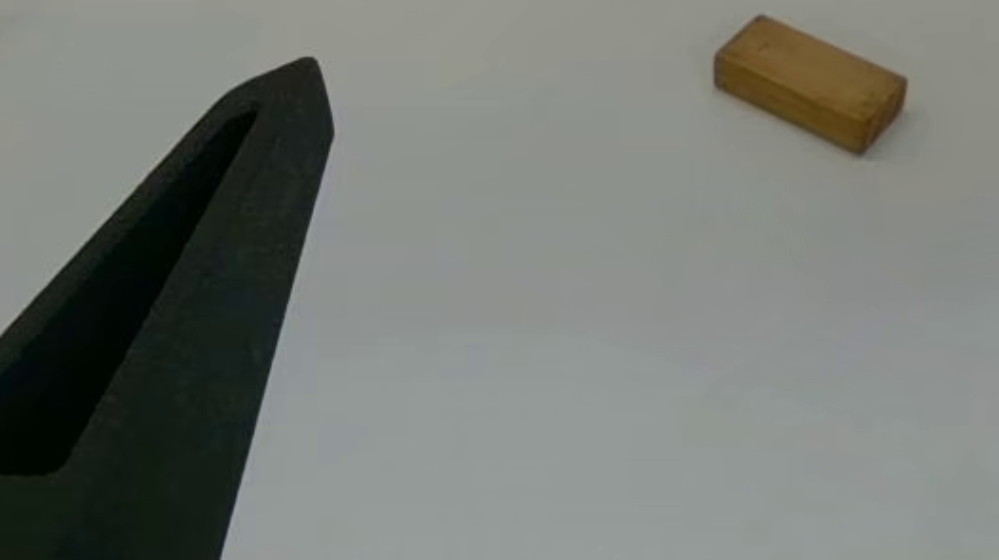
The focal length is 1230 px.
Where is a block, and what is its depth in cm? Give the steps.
Position in the image: (829, 92)
Edges: (726, 46), (891, 120)
Apparent size = √((891 - 726)² + (120 - 46)²) = 181 px
Physical size ≈ 6.0 cm
Depth = focal length × physical size / apparent size = 1230 × 6.0 / 181 = 40.8 cm
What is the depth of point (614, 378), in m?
0.336
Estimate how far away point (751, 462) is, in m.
0.317
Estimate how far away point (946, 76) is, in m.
0.428
